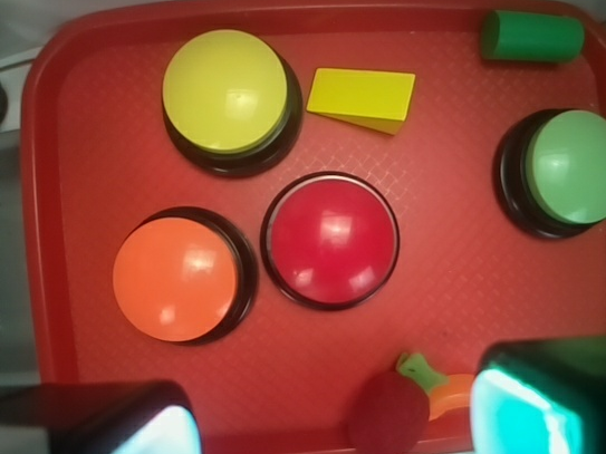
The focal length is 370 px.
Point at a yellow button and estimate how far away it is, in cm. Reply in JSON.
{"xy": [224, 79], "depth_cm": 19.9}
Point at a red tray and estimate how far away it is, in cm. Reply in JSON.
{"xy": [474, 283], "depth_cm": 24.9}
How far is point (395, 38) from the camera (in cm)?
23.9
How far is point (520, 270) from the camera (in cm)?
25.2
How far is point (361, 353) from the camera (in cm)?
24.6
